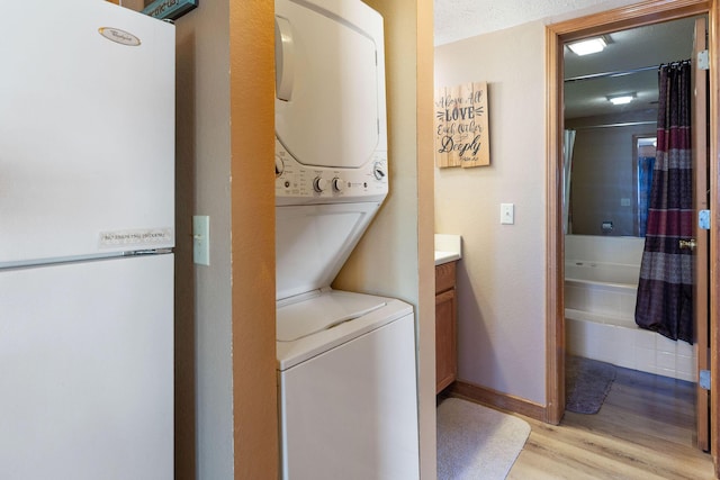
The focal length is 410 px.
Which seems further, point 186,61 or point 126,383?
point 186,61

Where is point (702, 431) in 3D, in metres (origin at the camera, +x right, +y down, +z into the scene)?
(1.70, 0.95, 2.04)

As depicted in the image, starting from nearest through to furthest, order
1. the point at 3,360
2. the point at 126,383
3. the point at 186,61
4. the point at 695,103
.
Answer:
the point at 3,360, the point at 126,383, the point at 186,61, the point at 695,103

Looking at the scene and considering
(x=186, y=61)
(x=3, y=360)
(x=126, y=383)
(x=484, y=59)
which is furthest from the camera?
(x=484, y=59)

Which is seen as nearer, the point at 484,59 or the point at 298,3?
the point at 298,3

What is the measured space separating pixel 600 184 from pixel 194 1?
4.54 metres

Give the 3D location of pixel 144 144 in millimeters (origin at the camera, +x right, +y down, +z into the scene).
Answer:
(-443, -197, 848)

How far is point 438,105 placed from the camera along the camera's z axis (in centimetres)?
263

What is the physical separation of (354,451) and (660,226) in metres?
2.84

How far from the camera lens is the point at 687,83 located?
2785 millimetres

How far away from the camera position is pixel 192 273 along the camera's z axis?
0.98m

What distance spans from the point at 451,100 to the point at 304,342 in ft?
6.62

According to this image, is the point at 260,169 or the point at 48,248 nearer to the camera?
the point at 48,248

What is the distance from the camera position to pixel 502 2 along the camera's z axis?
208 cm

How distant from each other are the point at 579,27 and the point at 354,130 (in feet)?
5.31

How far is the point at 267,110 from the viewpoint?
3.01ft

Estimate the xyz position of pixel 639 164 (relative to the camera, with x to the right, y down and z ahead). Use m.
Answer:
(2.79, -0.75, 4.12)

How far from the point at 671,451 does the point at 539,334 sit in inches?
31.2

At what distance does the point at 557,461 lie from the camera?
200 cm

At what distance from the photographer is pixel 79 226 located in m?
0.75

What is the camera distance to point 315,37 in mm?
1177

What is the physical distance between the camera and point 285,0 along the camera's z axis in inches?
42.6

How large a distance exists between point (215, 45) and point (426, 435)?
4.68 feet
